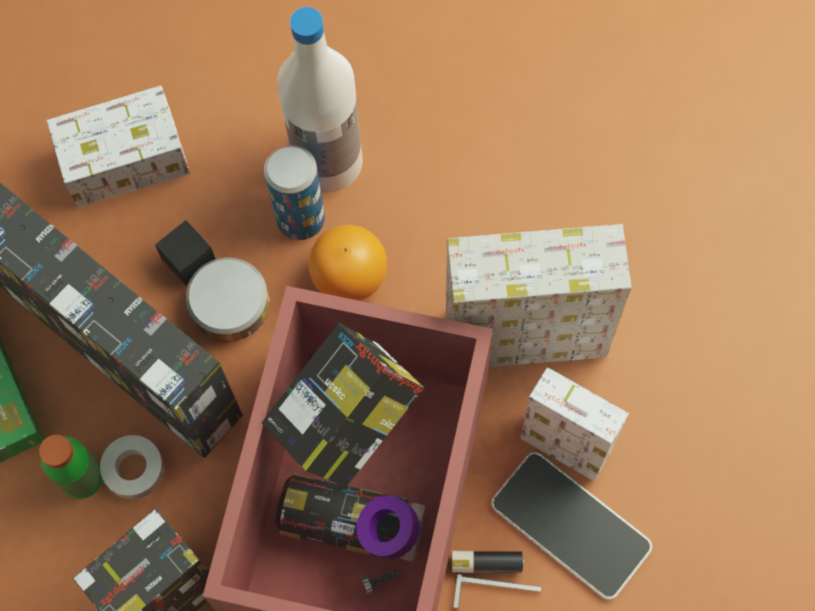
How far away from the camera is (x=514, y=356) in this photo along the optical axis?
1.56m

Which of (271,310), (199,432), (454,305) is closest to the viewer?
(454,305)

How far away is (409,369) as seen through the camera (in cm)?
156.1

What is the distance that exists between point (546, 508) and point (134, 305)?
0.46 meters

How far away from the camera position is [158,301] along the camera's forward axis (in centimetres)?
161.7

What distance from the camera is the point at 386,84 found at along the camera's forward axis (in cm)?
169.9

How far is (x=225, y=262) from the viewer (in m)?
1.59

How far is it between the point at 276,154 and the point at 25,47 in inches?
15.26

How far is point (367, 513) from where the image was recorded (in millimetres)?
1451

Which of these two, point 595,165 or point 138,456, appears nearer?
point 138,456

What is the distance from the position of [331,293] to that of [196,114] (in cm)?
28.4

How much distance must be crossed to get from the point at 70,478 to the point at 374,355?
340 millimetres

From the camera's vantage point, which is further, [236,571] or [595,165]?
[595,165]

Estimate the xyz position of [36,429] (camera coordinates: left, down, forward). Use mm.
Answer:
(375, 126, 1534)

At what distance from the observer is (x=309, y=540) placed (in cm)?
149.7

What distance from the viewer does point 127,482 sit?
153.2 centimetres

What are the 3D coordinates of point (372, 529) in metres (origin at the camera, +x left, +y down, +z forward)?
(0.034, 0.215, 1.453)
